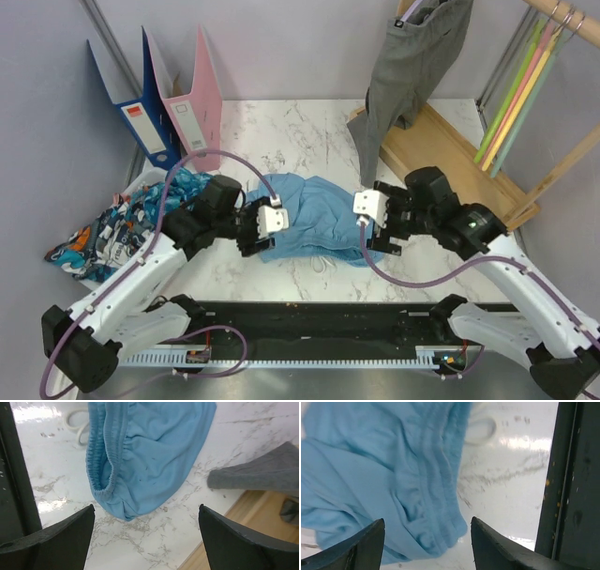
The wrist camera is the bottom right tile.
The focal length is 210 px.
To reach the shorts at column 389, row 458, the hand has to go left.
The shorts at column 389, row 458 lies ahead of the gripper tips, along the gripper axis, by 15.1 cm.
